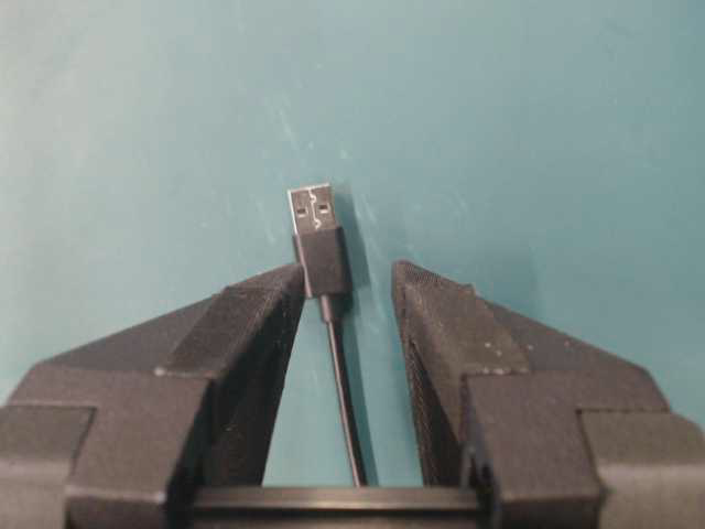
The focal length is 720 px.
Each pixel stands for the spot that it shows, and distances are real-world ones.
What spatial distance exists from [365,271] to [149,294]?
0.055m

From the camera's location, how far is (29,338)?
18.1cm

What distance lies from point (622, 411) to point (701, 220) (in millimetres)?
111

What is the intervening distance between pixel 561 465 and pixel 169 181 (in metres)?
0.137

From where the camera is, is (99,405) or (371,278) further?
(371,278)

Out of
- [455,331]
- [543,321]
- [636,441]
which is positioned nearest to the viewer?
[636,441]

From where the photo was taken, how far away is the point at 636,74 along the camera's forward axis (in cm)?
18.0

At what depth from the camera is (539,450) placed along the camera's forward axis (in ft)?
0.248

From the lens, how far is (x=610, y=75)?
0.593ft

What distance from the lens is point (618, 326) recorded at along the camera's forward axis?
171mm

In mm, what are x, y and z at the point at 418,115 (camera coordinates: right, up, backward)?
(18, 41, -183)

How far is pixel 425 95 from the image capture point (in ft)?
0.602

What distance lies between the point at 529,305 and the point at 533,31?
71mm

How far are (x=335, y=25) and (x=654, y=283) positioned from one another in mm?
104

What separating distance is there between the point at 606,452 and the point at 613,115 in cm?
12.6

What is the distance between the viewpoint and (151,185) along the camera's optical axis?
18.5 centimetres

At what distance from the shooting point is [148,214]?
0.603ft

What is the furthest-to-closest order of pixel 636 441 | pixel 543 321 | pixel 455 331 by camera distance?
pixel 543 321 > pixel 455 331 > pixel 636 441

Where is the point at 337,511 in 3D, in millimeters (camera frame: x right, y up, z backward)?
(-1, -26, -78)

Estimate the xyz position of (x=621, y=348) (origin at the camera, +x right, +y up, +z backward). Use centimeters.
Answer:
(6.5, -1.8, -17.0)

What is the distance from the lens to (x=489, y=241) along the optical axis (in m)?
0.176

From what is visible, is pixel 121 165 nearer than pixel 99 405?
No

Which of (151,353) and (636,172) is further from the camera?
(636,172)
